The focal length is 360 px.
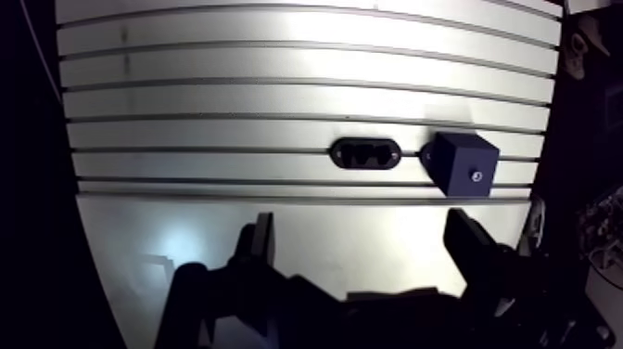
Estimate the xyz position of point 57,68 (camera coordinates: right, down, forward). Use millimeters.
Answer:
(-371, -170, 439)

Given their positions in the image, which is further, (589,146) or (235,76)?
(589,146)

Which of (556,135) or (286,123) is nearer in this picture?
(286,123)

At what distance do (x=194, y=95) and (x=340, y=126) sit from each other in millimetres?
210

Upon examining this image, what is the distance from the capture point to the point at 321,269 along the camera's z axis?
581 mm

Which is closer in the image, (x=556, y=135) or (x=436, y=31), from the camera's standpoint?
(x=436, y=31)

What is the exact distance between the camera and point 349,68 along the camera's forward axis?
46.2 centimetres

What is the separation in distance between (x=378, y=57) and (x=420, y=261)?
1.152ft

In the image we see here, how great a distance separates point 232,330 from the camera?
0.637 m

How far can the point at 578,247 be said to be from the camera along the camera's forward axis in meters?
1.695

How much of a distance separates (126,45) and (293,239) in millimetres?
387

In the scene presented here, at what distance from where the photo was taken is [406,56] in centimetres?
45.6

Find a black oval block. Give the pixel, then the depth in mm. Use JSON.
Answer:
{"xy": [364, 153], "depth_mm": 492}

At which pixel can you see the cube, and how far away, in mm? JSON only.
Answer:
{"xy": [466, 165], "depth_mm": 449}

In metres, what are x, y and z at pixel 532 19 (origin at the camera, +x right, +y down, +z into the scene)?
(0.368, -0.250, 0.428)

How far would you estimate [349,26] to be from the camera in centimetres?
43.9

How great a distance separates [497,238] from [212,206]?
1.640 feet

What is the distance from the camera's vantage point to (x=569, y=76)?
1.361 m

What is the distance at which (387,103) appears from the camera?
19.01 inches
